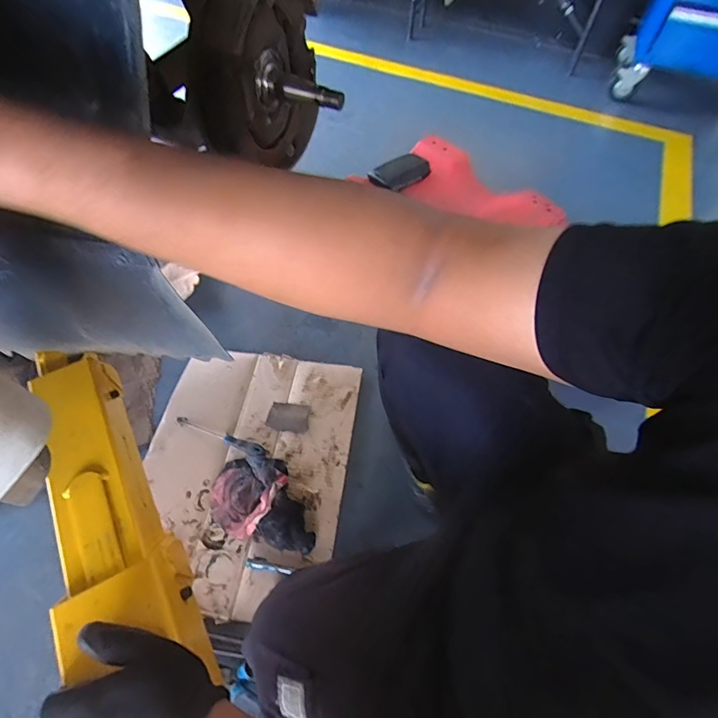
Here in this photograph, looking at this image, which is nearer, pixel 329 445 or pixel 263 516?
pixel 263 516

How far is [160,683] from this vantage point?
32.4 centimetres

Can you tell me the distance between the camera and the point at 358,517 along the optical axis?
85.5cm

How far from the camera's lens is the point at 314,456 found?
909 mm

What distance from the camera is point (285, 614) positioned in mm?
536

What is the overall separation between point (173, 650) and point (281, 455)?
22.09 inches

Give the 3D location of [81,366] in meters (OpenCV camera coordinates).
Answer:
(-0.375, 0.010, 0.543)

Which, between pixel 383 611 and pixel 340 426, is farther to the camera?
pixel 340 426

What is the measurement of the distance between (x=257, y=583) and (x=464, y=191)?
1269mm

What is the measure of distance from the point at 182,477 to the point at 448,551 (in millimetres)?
618

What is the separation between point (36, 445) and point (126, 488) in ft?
0.681

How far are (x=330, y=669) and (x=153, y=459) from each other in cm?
59.1

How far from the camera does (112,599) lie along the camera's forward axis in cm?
38.4

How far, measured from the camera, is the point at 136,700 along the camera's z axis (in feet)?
1.033

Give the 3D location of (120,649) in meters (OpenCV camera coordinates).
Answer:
(-0.203, 0.248, 0.342)

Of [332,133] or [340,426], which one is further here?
[332,133]

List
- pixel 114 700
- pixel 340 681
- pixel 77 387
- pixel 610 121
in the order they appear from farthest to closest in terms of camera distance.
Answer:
1. pixel 610 121
2. pixel 77 387
3. pixel 340 681
4. pixel 114 700

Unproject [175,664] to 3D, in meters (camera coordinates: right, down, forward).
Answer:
(-0.155, 0.258, 0.339)

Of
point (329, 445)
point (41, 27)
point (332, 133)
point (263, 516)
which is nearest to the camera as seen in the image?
point (41, 27)

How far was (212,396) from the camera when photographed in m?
0.962

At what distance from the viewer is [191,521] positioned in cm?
82.5

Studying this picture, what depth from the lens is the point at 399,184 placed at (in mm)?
1364

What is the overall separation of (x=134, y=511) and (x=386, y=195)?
0.438 metres
